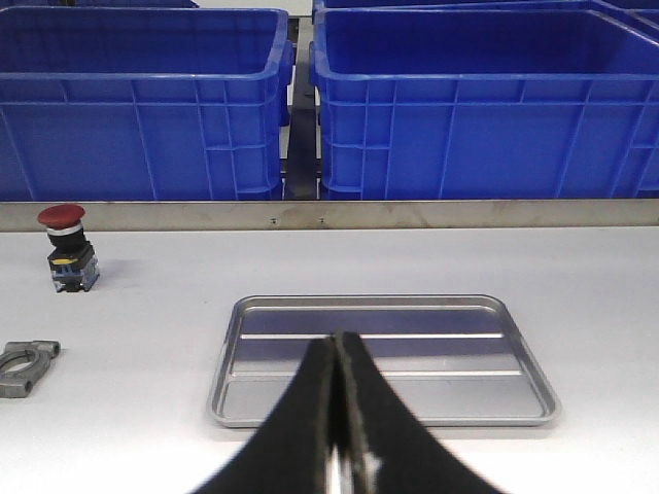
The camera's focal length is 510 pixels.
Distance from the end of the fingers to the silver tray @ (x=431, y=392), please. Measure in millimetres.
267

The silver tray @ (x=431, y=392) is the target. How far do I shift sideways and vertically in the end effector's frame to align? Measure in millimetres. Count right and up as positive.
70, -160

